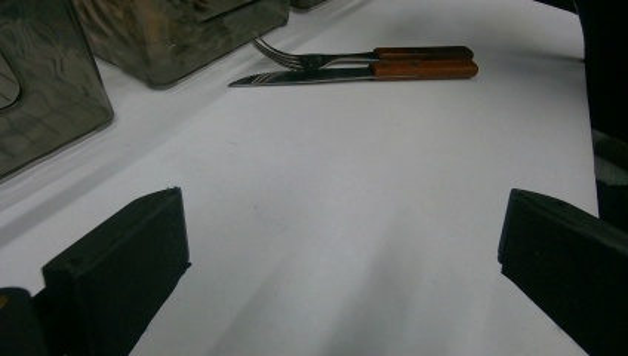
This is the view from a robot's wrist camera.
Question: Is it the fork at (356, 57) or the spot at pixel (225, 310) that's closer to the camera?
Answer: spot at pixel (225, 310)

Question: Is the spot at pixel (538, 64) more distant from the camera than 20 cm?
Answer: yes

